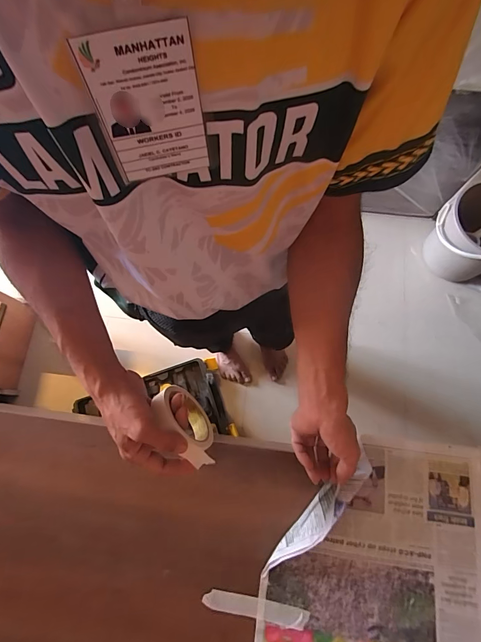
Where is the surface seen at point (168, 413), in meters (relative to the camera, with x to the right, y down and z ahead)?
(-0.092, 0.117, 0.440)

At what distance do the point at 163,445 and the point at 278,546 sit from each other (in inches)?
10.25

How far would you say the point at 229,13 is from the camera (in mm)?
161

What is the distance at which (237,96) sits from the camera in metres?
0.195

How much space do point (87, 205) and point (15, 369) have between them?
1.349 metres

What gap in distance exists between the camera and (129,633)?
0.511 meters

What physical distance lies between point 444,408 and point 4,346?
5.478 ft

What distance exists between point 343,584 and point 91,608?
1.228 feet

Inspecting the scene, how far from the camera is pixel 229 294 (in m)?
0.447

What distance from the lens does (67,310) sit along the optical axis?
1.302 ft

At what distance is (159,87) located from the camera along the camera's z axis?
0.182m

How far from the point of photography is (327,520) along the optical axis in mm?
494

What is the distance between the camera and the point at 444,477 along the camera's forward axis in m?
0.550

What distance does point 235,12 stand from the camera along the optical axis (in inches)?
6.38

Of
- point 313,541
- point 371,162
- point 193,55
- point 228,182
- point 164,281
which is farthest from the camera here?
point 313,541

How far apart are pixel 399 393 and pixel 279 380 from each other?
481 millimetres

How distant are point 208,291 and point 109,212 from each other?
0.536 ft

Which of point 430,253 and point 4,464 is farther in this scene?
point 430,253

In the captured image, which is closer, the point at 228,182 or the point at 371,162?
the point at 228,182

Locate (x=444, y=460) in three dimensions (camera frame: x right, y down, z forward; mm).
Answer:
(320, 219, 556)

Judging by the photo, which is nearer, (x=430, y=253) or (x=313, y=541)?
(x=313, y=541)

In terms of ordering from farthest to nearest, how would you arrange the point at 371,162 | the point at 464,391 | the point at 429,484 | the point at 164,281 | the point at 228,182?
the point at 464,391 → the point at 429,484 → the point at 164,281 → the point at 371,162 → the point at 228,182

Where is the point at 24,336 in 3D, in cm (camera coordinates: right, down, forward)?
(-87.0, 6.2, 137.4)
